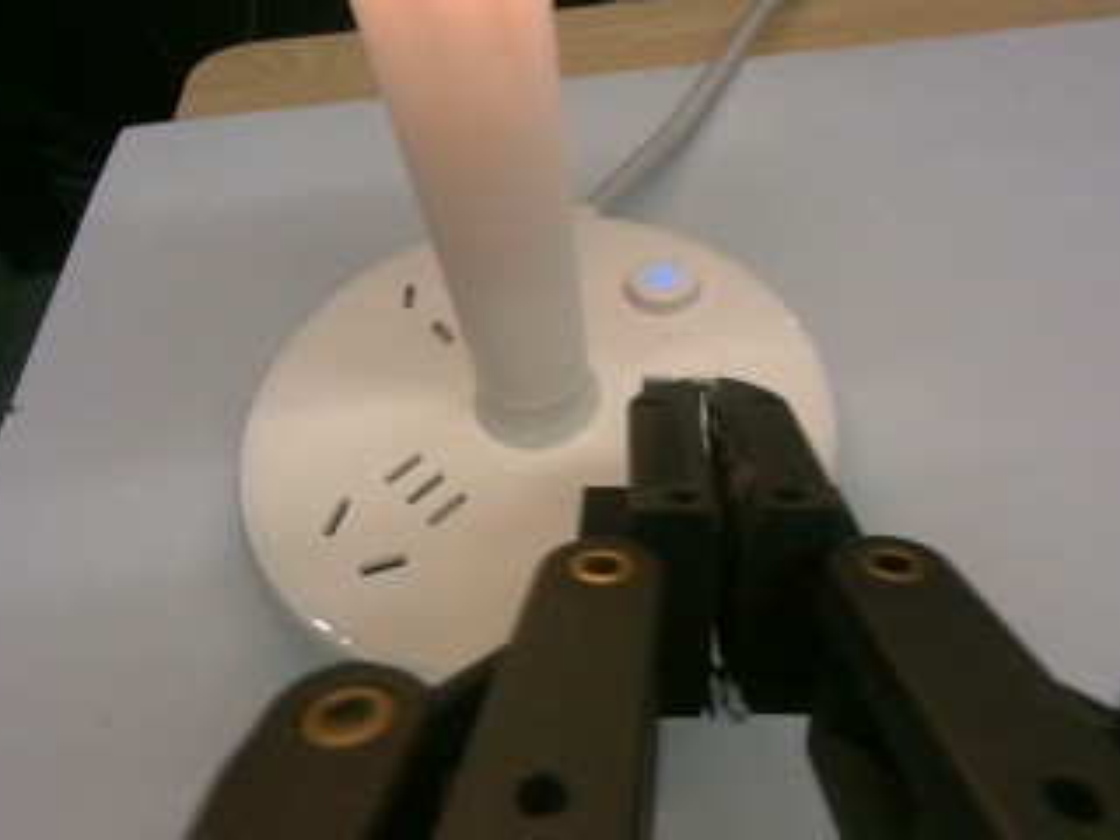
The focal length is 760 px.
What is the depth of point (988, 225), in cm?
22.2
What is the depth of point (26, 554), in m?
0.170
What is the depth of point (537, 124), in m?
0.098
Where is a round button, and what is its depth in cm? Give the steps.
Location: (663, 285)
Edges: (628, 287), (698, 287)
Span in pixels = 698 − 628 = 70 px
Real span ≈ 1.5 cm
Distance = focal length × real span / span in pixels = 760 × 1.5 / 70 = 16.3 cm
